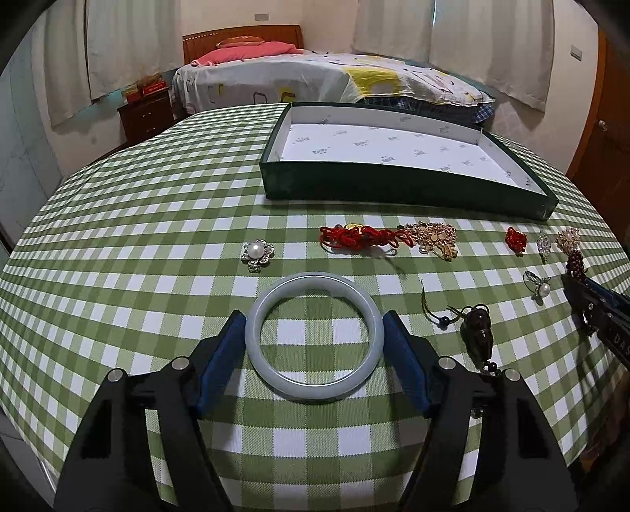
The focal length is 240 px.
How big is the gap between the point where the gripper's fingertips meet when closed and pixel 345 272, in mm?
35

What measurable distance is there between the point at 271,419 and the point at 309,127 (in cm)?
33.8

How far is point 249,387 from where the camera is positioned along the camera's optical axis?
10.0 centimetres

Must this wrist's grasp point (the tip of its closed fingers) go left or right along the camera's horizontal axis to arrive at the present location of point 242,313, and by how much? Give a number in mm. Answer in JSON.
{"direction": "left", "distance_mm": 36}

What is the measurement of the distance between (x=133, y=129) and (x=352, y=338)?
86.96 inches

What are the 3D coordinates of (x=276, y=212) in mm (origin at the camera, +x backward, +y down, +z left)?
(-185, -32, 30)

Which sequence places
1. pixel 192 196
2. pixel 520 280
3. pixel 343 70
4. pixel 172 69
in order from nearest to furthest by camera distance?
pixel 520 280
pixel 192 196
pixel 343 70
pixel 172 69

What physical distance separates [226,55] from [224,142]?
1.90m

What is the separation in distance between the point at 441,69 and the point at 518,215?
180.1 cm

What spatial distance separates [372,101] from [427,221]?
532 millimetres

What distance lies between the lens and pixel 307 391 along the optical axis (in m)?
0.10

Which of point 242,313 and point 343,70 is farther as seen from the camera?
point 343,70

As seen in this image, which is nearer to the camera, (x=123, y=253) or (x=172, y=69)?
(x=123, y=253)

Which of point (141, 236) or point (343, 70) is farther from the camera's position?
point (343, 70)

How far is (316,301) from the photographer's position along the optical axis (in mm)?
134

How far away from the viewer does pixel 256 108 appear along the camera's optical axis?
47.0cm

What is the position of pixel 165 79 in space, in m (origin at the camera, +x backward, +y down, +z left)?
(-1.439, -1.573, 1.345)

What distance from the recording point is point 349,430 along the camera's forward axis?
0.09m

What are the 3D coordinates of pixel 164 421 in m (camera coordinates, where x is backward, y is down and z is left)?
(-0.043, 0.044, 0.040)

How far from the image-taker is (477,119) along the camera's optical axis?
42.20 inches

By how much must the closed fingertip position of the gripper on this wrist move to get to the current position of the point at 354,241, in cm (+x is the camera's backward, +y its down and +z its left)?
(-2.4, -4.3, -2.5)

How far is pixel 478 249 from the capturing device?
162 mm

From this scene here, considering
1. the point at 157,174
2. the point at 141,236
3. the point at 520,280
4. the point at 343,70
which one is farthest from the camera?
the point at 343,70

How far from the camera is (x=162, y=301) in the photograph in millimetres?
129

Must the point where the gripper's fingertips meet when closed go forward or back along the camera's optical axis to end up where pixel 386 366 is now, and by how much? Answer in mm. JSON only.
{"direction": "back", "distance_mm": 22}

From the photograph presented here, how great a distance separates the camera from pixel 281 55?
1475 mm

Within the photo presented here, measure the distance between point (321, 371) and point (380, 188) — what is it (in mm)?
141
